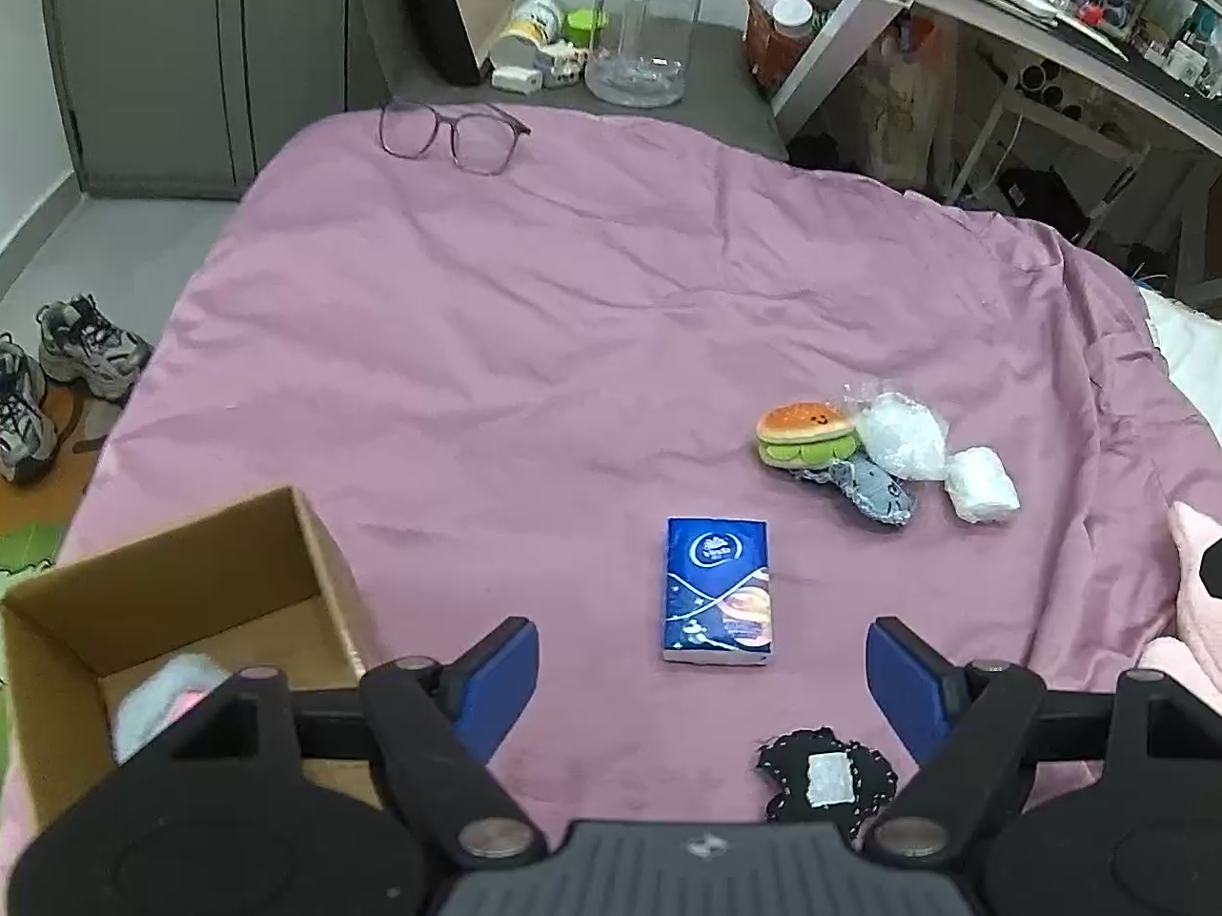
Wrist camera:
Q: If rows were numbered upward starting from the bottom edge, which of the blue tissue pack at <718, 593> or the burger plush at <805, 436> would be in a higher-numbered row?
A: the burger plush
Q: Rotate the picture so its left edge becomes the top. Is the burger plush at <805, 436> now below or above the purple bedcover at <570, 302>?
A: below
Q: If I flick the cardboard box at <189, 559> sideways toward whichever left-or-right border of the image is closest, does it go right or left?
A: left
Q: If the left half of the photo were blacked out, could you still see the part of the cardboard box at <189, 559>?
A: no
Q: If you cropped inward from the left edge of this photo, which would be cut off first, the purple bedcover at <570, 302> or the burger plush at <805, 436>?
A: the purple bedcover
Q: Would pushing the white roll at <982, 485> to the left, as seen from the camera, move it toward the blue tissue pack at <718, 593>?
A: yes
